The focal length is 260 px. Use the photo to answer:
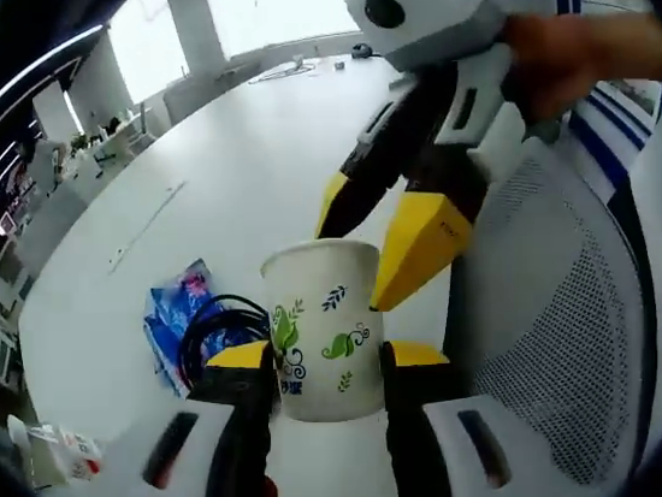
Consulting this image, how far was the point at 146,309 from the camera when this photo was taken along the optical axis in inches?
10.26

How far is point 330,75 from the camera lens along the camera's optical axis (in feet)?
3.292

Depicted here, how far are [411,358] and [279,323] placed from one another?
0.191ft

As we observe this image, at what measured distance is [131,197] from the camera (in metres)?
0.568

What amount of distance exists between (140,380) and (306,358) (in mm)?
303

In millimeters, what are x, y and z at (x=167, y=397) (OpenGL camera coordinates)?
(-190, -180, -215)

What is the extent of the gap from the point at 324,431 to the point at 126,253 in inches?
19.36

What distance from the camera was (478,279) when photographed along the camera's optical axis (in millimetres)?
249

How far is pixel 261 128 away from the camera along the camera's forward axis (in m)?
0.654

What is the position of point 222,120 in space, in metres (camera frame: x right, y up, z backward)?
(-0.413, 0.477, -0.809)

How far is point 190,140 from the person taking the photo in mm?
749

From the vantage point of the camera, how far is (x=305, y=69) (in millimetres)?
1258

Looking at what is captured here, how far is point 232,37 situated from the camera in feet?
6.289

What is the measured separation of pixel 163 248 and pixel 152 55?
3942 millimetres

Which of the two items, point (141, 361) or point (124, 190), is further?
point (124, 190)

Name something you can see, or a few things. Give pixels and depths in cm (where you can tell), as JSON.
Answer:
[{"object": "mesh-backed chair", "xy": [550, 343]}, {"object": "clear water bottle", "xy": [63, 449]}, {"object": "white table", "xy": [237, 175], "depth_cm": 49.3}, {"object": "blue plastic packet", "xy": [173, 317], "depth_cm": 24.8}, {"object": "coiled black cable", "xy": [216, 333]}, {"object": "white paper cup", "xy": [323, 329], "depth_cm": 9.9}]

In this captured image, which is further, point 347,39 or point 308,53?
point 308,53
